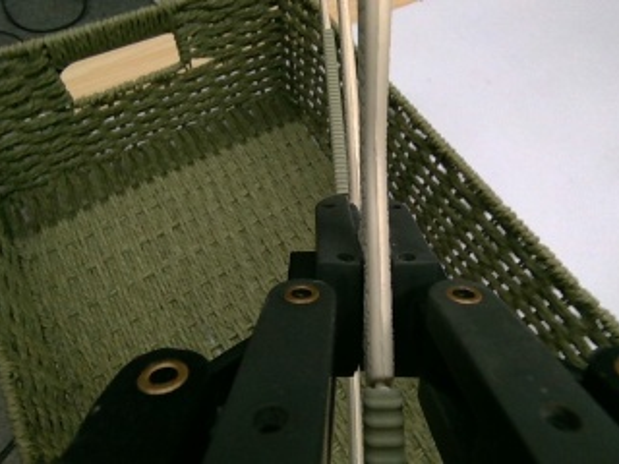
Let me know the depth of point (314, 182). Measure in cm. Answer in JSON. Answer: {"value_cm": 35.1}
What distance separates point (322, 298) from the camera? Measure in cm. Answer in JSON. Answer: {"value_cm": 7.7}
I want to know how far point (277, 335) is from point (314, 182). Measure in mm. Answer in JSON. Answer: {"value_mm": 290}
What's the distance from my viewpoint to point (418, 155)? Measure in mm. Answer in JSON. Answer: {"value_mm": 259}
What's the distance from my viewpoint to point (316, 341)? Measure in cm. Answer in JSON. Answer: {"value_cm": 6.6}
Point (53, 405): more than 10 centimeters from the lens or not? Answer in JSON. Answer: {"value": true}
